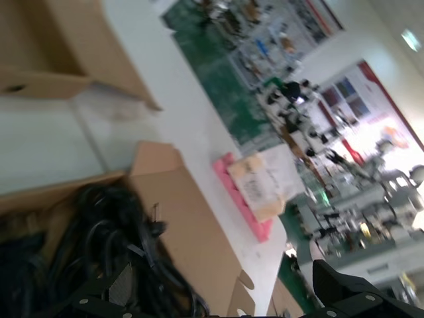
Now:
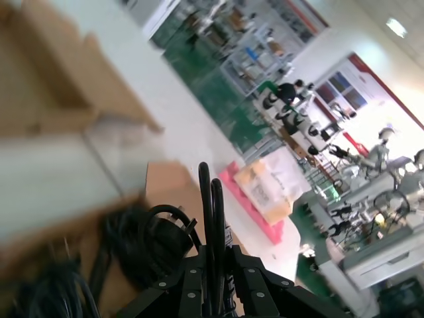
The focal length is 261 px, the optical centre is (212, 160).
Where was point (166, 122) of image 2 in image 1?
[165, 104]
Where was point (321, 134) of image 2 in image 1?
[320, 137]
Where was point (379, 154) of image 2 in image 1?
[373, 165]
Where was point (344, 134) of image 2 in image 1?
[342, 140]
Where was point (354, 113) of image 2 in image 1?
[355, 121]
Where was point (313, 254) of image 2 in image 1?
[295, 254]
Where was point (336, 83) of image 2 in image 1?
[342, 88]
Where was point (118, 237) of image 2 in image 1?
[93, 217]
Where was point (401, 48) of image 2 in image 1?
[413, 62]
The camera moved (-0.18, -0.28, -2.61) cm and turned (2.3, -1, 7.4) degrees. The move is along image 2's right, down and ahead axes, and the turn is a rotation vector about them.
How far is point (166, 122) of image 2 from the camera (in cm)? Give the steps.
Match in image 1: (165, 104)
Lens distortion: small
With the camera's turn undone = (165, 104) rotated by (-2.3, 1, -7.4) degrees = (164, 121)
Shift in x = 164 - 166 = -2 px, too small to triangulate
Depth by eye ≈ 67.4 cm
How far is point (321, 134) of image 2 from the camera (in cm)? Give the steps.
Match in image 1: (320, 137)
Lens distortion: small
With the camera's turn undone = (320, 137) rotated by (-2.3, 1, -7.4) degrees = (322, 133)
Shift in x = 322 - 321 = 1 px, too small to triangulate
Depth by eye ≈ 197.2 cm
